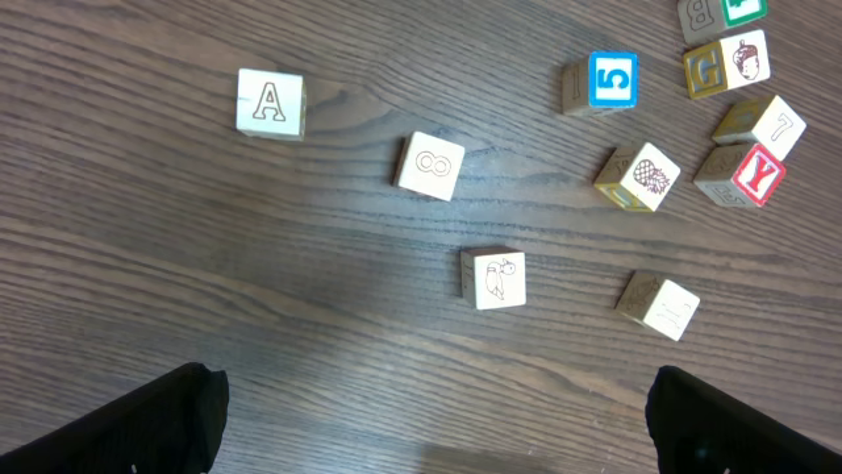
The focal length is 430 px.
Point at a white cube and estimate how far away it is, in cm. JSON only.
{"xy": [492, 265], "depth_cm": 23.8}
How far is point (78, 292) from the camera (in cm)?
22.8
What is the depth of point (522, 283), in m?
0.242
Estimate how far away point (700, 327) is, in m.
0.302
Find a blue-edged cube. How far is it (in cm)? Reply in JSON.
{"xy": [600, 79], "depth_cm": 23.8}
